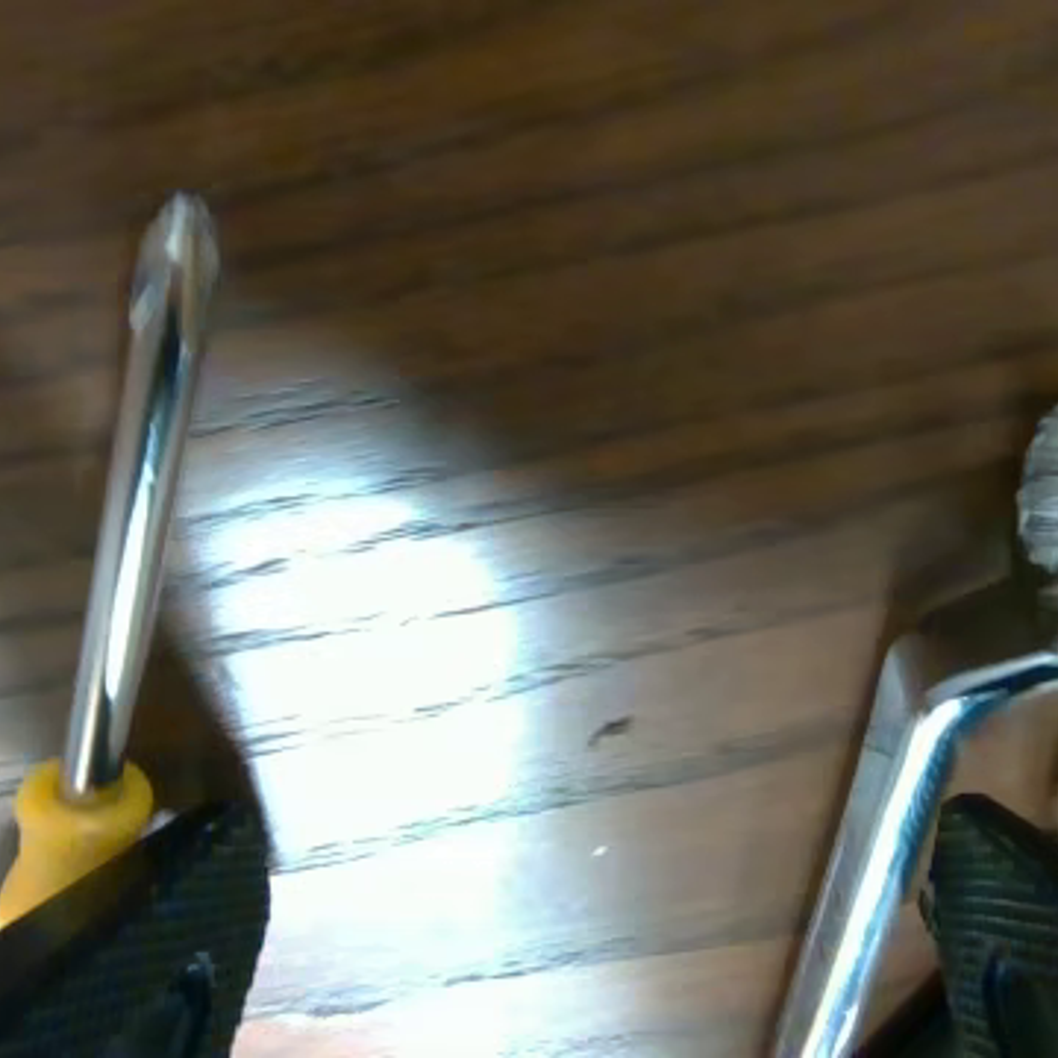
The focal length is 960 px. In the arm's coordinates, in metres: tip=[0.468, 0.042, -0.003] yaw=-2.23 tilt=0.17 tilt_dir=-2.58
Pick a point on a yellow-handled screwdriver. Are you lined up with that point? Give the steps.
Yellow-handled screwdriver: pixel (80, 803)
Where the gripper would land: (565, 817)
Gap right in the picture ≈ -0.044 m
Gap up in the picture ≈ 0.016 m
Picture right, in the arm's axes = (cos(yaw), sin(yaw)) = (cos(-2.23), sin(-2.23)) = (-0.612, -0.790)
Picture up, in the arm's axes = (-sin(yaw), cos(yaw)) = (0.790, -0.612)
Move = gap right × picture right + gap up × picture up = -0.044 × (-0.612, -0.790) + 0.016 × (0.790, -0.612) = (0.040, 0.025) m
Goal = tip + move = (0.468, 0.042) + (0.040, 0.025) = (0.508, 0.067) m
Length of the move = √(0.040² + 0.025²) = 0.047 m
Lined up (within 0.02 m)? 0.047 ≥ 0.02, so no
